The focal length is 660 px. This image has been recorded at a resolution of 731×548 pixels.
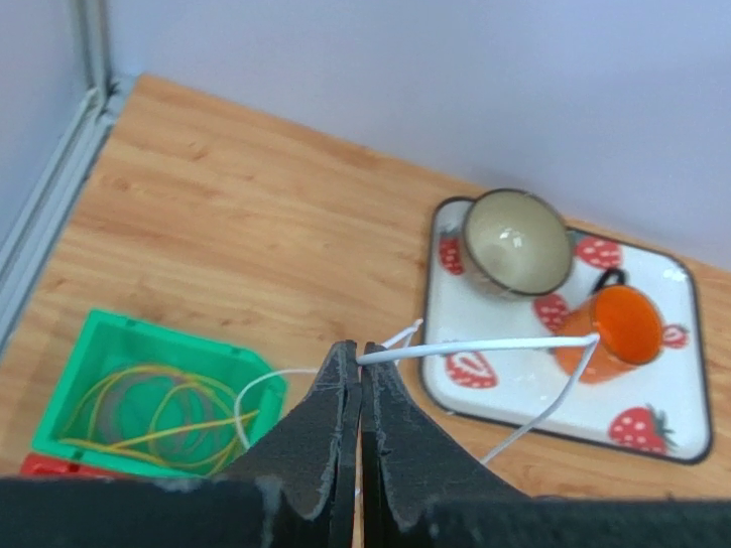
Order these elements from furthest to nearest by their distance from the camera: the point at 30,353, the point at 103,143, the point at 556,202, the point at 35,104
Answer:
1. the point at 556,202
2. the point at 103,143
3. the point at 35,104
4. the point at 30,353

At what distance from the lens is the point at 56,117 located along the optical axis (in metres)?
0.69

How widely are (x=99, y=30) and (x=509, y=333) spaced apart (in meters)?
0.55

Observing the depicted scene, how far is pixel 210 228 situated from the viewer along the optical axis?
68.6 cm

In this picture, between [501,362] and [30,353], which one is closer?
[30,353]

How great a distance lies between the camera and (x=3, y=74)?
0.55 metres

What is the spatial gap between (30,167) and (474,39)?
0.46 metres

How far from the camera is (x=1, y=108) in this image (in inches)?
22.17

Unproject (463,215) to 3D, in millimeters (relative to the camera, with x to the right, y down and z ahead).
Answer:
(115, -69, 774)

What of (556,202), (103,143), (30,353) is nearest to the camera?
(30,353)

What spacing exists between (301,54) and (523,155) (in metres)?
0.27

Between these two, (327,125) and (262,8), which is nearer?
(262,8)

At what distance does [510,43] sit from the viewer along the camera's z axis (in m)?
0.62

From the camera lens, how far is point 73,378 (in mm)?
506

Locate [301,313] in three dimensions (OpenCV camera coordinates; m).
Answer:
(-0.065, 0.041, 0.674)

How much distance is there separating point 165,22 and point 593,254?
0.56 m

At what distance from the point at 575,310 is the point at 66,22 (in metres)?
0.60

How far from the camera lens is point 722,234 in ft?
2.65

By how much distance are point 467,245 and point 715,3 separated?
0.31m

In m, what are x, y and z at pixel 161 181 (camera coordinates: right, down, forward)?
(-0.216, -0.098, 0.695)

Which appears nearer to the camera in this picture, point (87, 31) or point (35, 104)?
point (35, 104)

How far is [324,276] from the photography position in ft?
2.30

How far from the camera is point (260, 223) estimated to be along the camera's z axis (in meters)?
0.71
